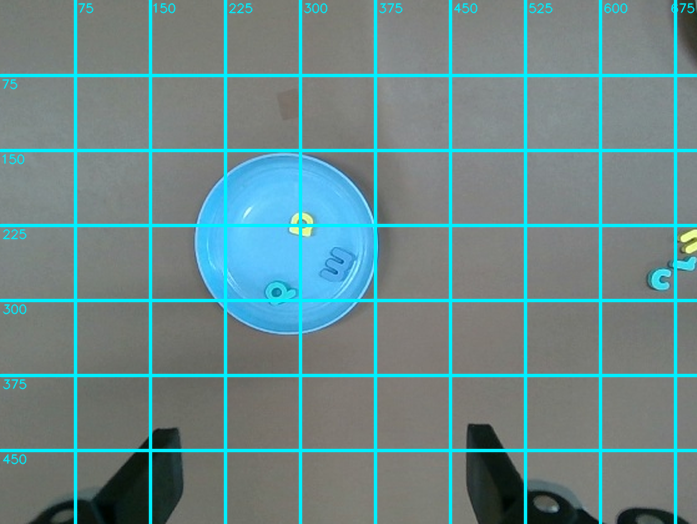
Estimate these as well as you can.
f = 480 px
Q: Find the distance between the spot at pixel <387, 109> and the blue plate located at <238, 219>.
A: Around 20.3 cm, point to point.
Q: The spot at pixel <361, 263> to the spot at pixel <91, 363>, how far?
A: Around 34.1 cm, point to point.
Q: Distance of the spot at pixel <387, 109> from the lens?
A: The camera is 52.1 cm from the spot at pixel <387, 109>.
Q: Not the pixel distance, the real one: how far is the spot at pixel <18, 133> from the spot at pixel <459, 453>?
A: roughly 62.6 cm
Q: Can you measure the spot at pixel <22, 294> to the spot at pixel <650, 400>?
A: Estimated: 75.0 cm.
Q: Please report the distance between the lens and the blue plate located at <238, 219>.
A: About 53.8 cm.
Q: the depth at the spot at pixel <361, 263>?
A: Looks like 53.9 cm.
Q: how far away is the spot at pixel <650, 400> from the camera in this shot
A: The depth is 56.8 cm.
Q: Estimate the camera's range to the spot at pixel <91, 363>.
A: It's 57.6 cm away.
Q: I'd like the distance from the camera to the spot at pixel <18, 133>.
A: That's 53.4 cm.
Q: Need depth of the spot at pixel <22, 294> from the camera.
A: 56.3 cm or so.
